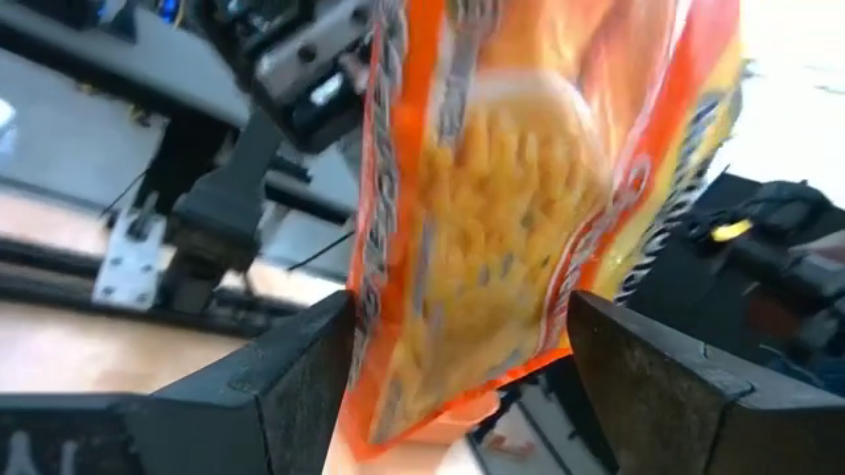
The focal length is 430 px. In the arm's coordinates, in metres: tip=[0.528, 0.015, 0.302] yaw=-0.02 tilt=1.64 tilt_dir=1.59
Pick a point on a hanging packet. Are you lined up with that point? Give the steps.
Hanging packet: pixel (530, 198)
Going straight down, the gripper lands at: (465, 316)
Error right in the image ~ -0.005 m, ignoring height (the point only appears right of the landing spot because of the viewpoint)
Error up in the image ~ -0.008 m, ignoring height (the point only appears above the landing spot because of the viewpoint)
Image right, in the arm's axes = (cos(yaw), sin(yaw)) = (cos(-0.02), sin(-0.02)) = (1.000, -0.020)
Image up, in the arm's axes = (-sin(yaw), cos(yaw)) = (0.020, 1.000)
Move = error right * image right + error up * image up = -0.005 * (1.000, -0.020) + (-0.008) * (0.020, 1.000) = (-0.005, -0.008) m
Goal = tip + move = (0.528, 0.015) + (-0.005, -0.008) = (0.523, 0.007) m
Length of the move = sqrt((-0.005)**2 + (-0.008)**2) = 0.009 m
Lined up (within 0.02 m)? 0.009 < 0.02, so yes
